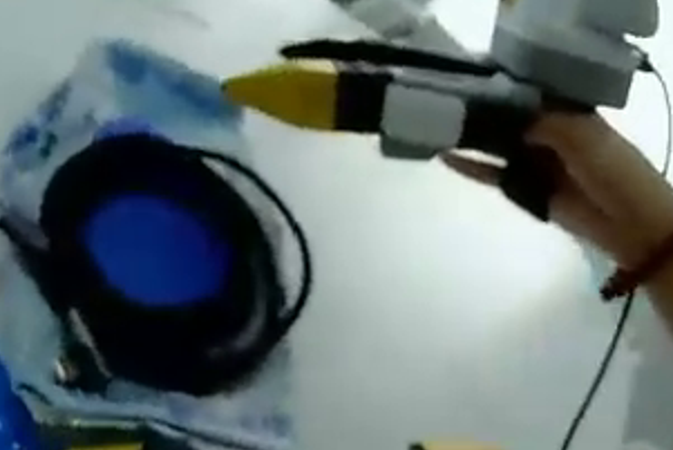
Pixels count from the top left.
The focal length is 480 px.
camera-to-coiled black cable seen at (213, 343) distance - 6.2 in
